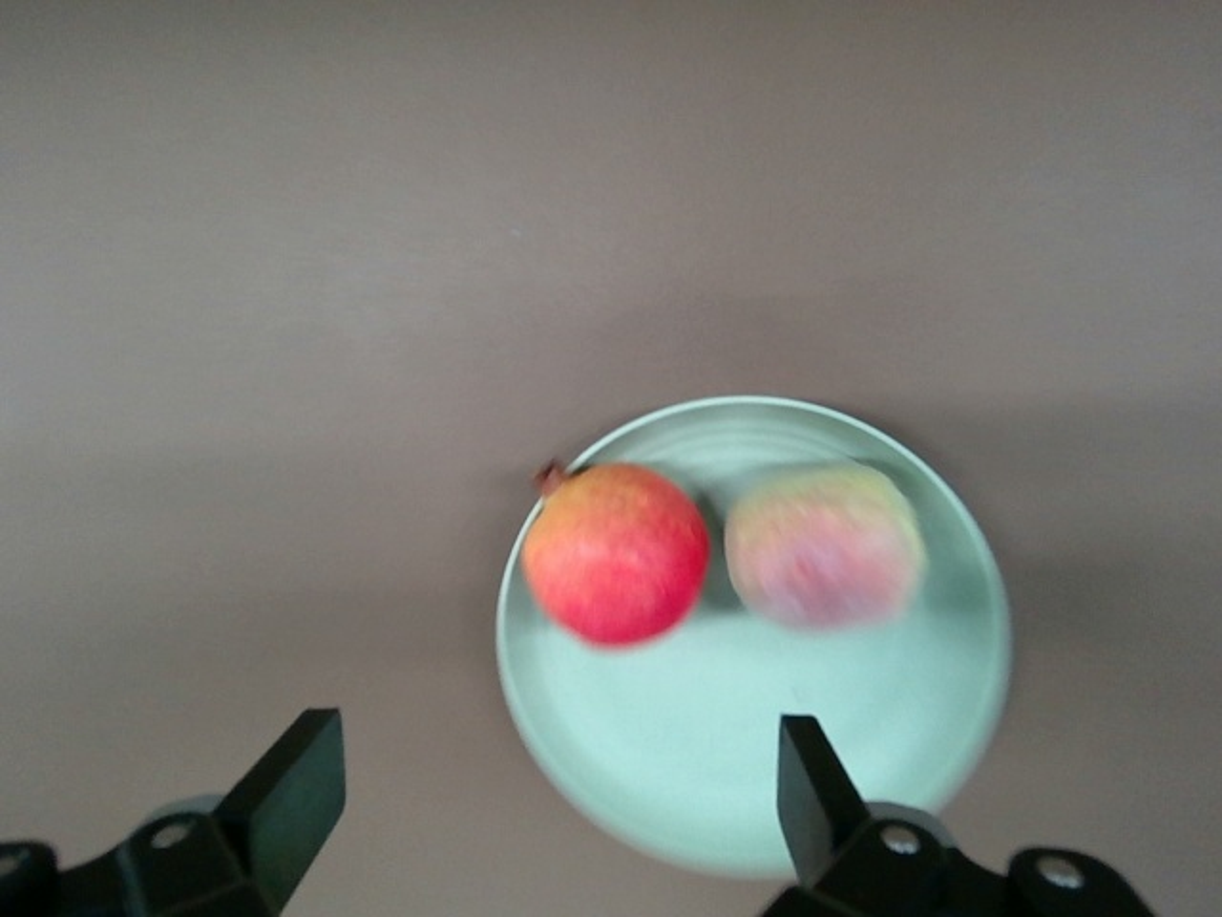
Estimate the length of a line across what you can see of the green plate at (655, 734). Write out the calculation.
True span ≈ 23.1 cm
Edges: (519, 732), (979, 530)
Span in pixels = √((979 - 519)² + (732 - 530)²) = 502 px
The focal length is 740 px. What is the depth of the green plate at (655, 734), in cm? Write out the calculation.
Depth = focal length · true span / span in pixels = 740 · 23.1 / 502 = 34.1 cm
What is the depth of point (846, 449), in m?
0.328
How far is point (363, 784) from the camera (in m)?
0.402
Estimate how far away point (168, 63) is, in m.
0.356
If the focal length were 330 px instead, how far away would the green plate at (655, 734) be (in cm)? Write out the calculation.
Depth = focal length · true span / span in pixels = 330 · 23.1 / 502 = 15.2 cm
